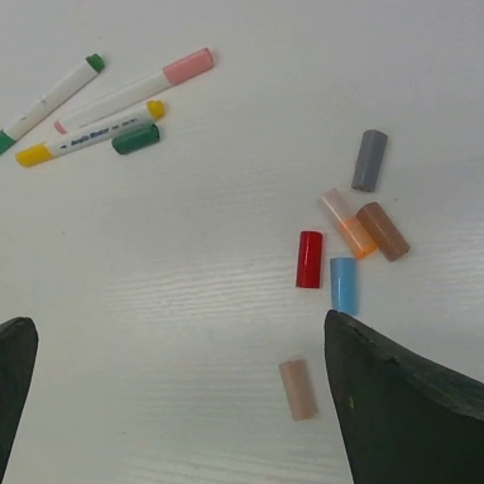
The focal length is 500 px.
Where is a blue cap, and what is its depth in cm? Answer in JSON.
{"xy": [343, 267], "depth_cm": 25.7}
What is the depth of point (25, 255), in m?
0.365
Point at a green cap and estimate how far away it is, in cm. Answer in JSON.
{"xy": [144, 137], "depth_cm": 32.1}
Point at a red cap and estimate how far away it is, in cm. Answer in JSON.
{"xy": [310, 258], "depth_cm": 26.4}
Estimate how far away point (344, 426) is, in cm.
13.0
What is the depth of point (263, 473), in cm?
27.0
